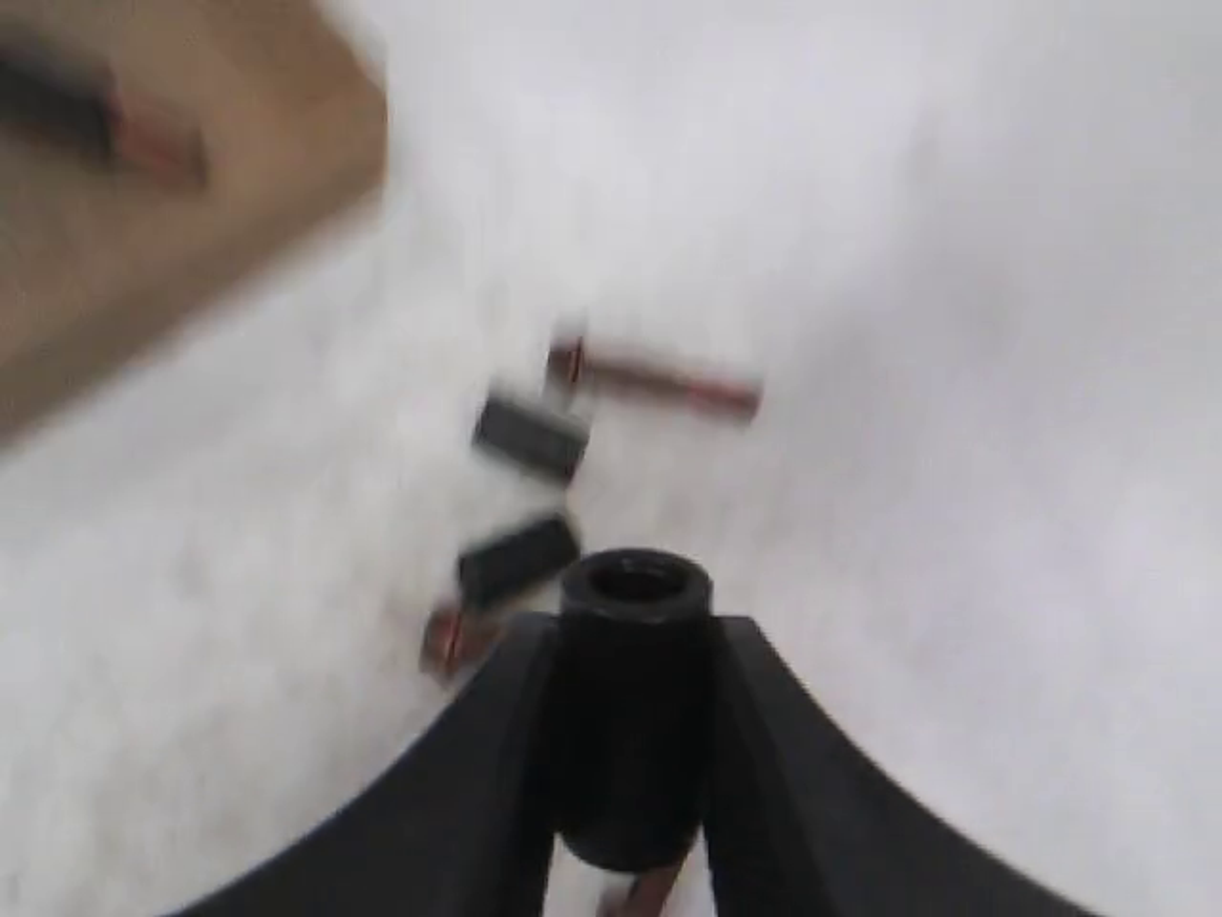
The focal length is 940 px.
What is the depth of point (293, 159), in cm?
26.4
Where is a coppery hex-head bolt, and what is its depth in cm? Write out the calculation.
Position in the image: (575, 367)
Opposite edges: (548, 356), (754, 413)
Apparent size = √((754 − 548)² + (413 − 356)²) = 214 px
Physical size ≈ 6.9 cm
Depth = focal length × physical size / apparent size = 940 × 6.9 / 214 = 30.3 cm
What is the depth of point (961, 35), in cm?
37.4
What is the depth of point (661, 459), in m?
0.290
